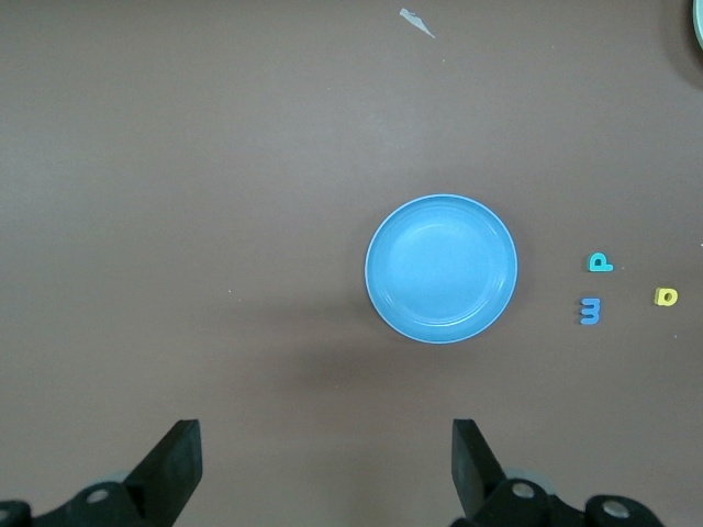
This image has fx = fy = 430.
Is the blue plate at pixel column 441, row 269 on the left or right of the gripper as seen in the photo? Right
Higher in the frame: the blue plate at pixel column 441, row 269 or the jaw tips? The blue plate at pixel column 441, row 269
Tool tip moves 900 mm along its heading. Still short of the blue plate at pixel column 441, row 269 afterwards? No
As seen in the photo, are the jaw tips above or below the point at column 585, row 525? Above
